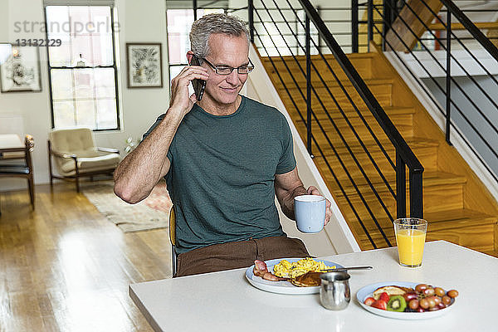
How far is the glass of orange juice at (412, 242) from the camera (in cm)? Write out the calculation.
Opposite edges: (410, 217), (410, 267)
True size ≈ 12.8 cm
Size in the image = 267 − 217 = 50 px
Focal length ≈ 620 px
Distance from the camera = focal length × true size / size in the image = 620 × 12.8 / 50 = 158.7 cm
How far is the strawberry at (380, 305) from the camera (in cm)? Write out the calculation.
Opposite edges: (371, 304), (386, 308)
True size ≈ 3.2 cm
Size in the image = √((386 − 371)² + (308 − 304)²) = 16 px
Distance from the camera = focal length × true size / size in the image = 620 × 3.2 / 16 = 124.0 cm
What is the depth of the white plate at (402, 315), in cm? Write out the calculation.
Opposite edges: (355, 298), (454, 303)
True size ≈ 19.6 cm
Size in the image = √((454 − 355)² + (303 − 298)²) = 99 px
Distance from the camera = focal length × true size / size in the image = 620 × 19.6 / 99 = 122.7 cm
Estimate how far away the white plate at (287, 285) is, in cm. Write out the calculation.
Opposite edges: (250, 266), (340, 266)
True size ≈ 20.5 cm
Size in the image = 340 − 250 = 90 px
Distance from the camera = focal length × true size / size in the image = 620 × 20.5 / 90 = 141.2 cm
